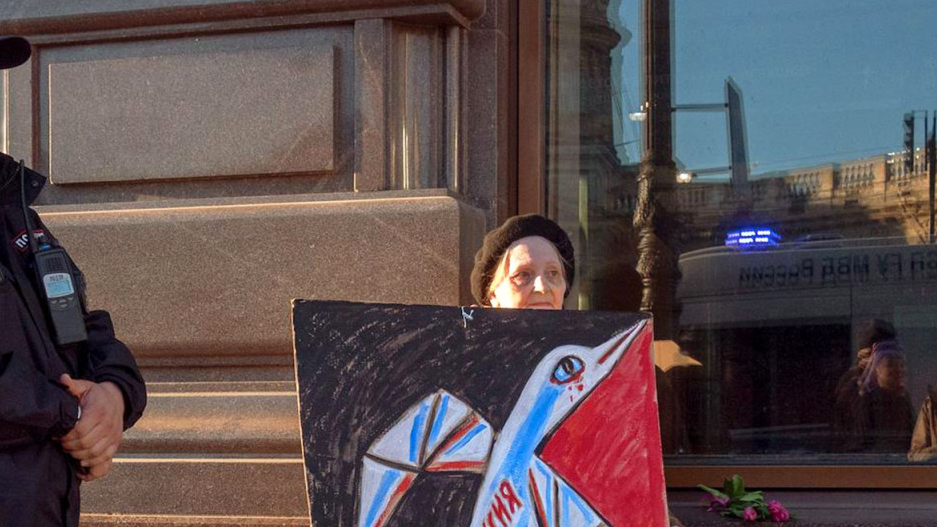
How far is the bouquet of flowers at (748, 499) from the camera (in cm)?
403.1
